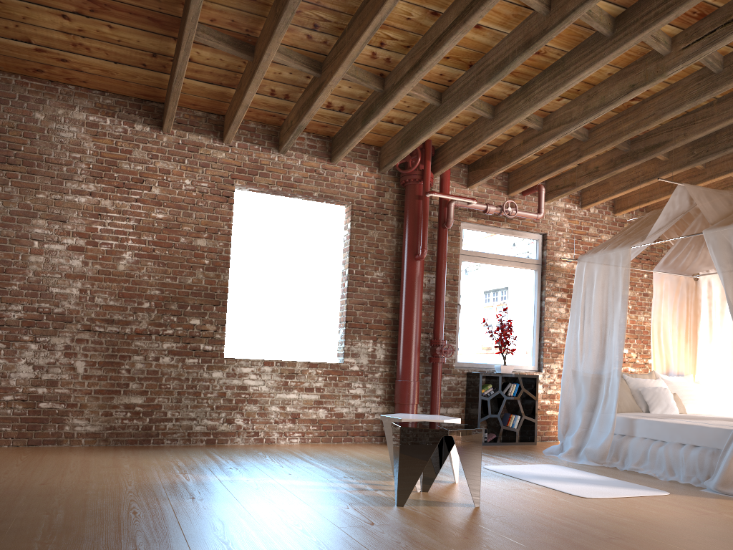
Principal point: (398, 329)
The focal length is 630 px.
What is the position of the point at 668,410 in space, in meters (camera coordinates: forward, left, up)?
(6.54, -2.81, -0.84)

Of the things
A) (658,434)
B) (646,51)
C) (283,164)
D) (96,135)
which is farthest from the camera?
(283,164)

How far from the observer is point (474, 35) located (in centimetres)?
499

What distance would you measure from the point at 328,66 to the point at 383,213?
2189 millimetres

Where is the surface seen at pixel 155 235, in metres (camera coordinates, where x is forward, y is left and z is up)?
(6.22, 2.39, 0.93)

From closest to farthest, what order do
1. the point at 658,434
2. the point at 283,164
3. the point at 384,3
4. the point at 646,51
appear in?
the point at 384,3
the point at 646,51
the point at 658,434
the point at 283,164

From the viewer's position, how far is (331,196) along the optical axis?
6988 mm

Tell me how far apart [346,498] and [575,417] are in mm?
3295

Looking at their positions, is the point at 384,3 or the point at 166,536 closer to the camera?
the point at 166,536

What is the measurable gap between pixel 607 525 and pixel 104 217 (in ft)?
17.0

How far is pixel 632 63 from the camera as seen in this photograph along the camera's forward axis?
533 centimetres

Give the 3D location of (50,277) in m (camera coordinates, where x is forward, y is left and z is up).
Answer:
(5.82, 3.20, 0.48)

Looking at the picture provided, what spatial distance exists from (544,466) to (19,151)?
5600mm

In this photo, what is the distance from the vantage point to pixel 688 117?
6.21 metres

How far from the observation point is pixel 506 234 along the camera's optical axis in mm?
8044

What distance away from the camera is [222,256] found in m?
6.48

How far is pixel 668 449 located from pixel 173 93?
5.28 meters

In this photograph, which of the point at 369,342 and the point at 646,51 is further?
the point at 369,342

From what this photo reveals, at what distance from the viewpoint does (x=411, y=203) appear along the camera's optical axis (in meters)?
7.10

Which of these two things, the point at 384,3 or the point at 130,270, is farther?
the point at 130,270

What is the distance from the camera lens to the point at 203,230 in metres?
6.41

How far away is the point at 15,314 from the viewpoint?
5.69 m

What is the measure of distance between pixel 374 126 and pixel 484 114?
1.08 m
